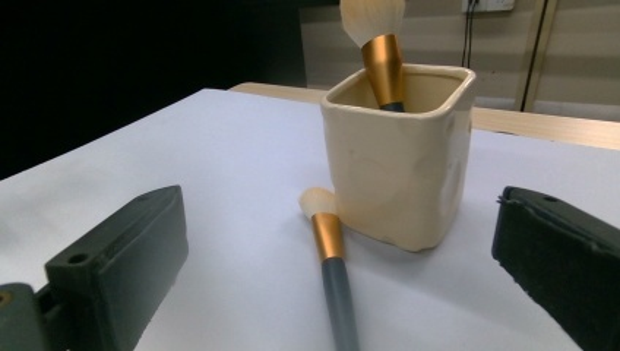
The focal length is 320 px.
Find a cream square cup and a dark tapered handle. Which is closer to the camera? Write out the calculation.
Cream square cup: pixel (397, 152), depth ~ 18.0 cm
Dark tapered handle: pixel (334, 268), depth ~ 20.9 cm
Compare the depths: 18.0 < 20.9
Answer: cream square cup
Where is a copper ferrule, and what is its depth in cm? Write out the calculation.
Location: (382, 48)
Edge pixels: (378, 37), (391, 102)
Span in pixels = sqrt((391 - 378)**2 + (102 - 37)**2) = 66 px
True span ~ 4.4 cm
Depth = focal length * true span / span in pixels = 320 * 4.4 / 66 = 21.3 cm
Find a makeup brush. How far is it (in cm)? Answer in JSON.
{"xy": [318, 202], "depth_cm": 26.0}
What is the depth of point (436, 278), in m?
0.207
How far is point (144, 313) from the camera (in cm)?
6.8
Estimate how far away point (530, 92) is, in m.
1.254
